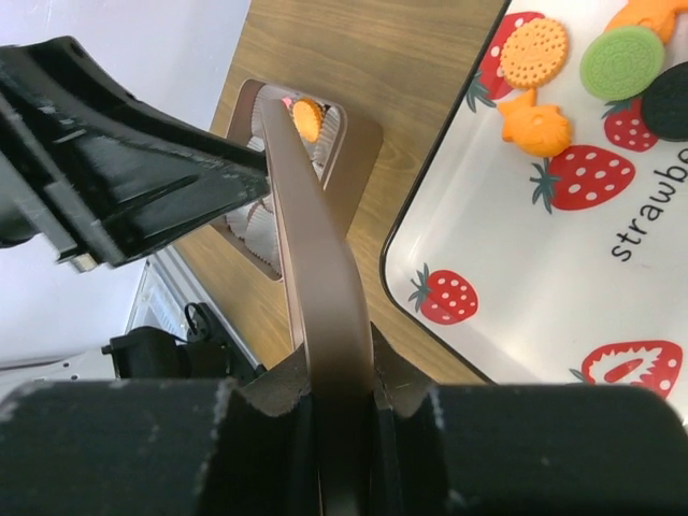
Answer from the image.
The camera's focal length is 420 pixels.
1. distance point [435, 122] and point [414, 73]
[1] 6 cm
[2] 3 cm
1
2. Please report the distance between the lens and point [555, 151].
[1] 6 cm
[2] 29 cm
[3] 3 cm
[4] 13 cm
2
3. How far does point [414, 73] lie from the point of view of this shot?
[1] 21 cm
[2] 72 cm
[3] 39 cm
[4] 134 cm
3
